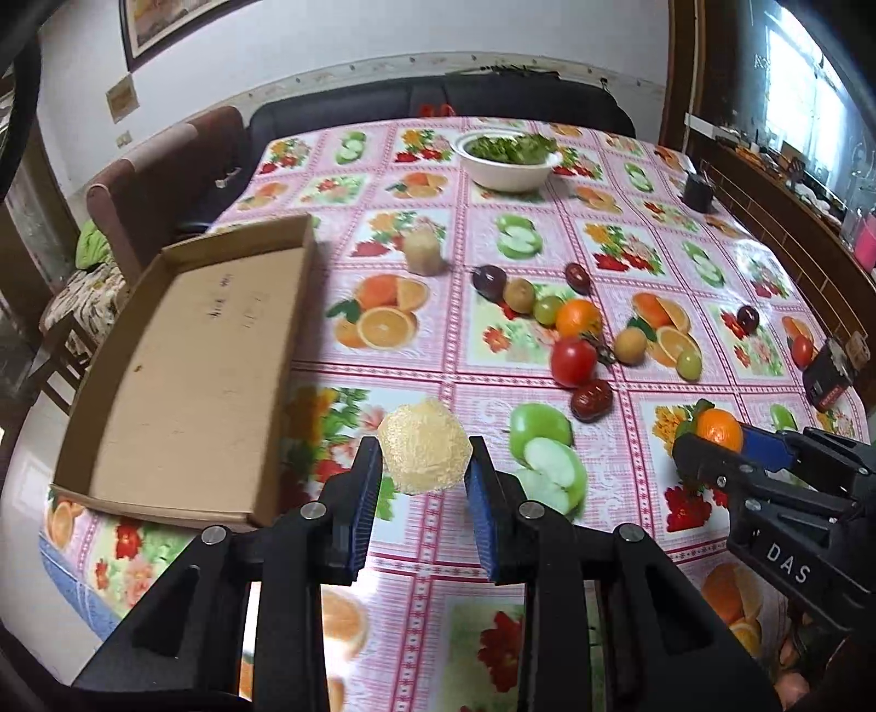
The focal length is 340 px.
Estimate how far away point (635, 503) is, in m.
0.15
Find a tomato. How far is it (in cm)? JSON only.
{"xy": [573, 357], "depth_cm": 19.2}
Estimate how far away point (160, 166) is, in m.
0.88
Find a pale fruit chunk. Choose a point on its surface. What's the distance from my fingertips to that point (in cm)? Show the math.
Where the fingertips would meet: pixel (420, 447), depth ≈ 13.1 cm
Pale fruit chunk: pixel (424, 443), depth ≈ 10.3 cm
Forward = object depth - fingertip depth = 10.3 - 13.1 = -2.8 cm
Right of the fingertips ≈ 0.1 cm
Down from the fingertips ≈ -0.9 cm
Distance = √(forward² + right² + down²) = √((-2.8)² + 0.1² + (-0.9)²) = 2.9 cm
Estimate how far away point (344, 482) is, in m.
0.09
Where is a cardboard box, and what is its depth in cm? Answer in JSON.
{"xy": [171, 436], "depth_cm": 19.1}
